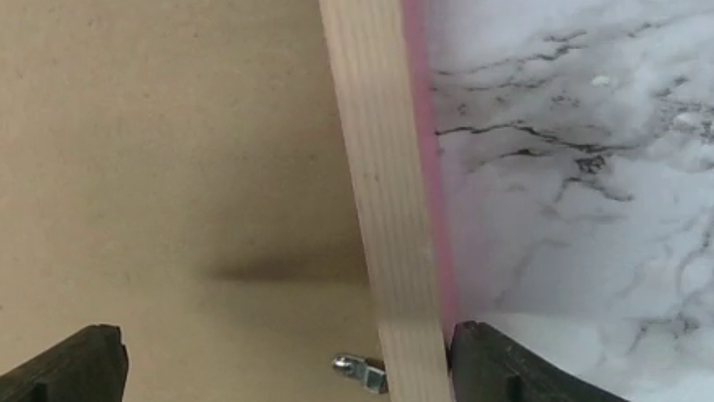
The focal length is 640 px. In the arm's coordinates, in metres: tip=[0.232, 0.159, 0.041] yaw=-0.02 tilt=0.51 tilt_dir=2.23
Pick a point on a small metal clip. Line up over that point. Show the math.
Small metal clip: pixel (350, 365)
Where the gripper would land: (322, 285)
Offset right in the picture: about 0.008 m
Offset up in the picture: about -0.024 m
Picture right, in the arm's axes = (cos(yaw), sin(yaw)) = (cos(-0.02), sin(-0.02)) = (1.000, -0.020)
Picture up, in the arm's axes = (-sin(yaw), cos(yaw)) = (0.020, 1.000)
Move = offset right * picture right + offset up * picture up = 0.008 * (1.000, -0.020) + (-0.024) * (0.020, 1.000) = (0.008, -0.024) m
New position = tip + move = (0.232, 0.159) + (0.008, -0.024) = (0.240, 0.135) m
Length of the move = sqrt(0.008^2 + (-0.024)^2) = 0.025 m
Lined up to begin with (within 0.02 m)? 0.025 >= 0.02, so no
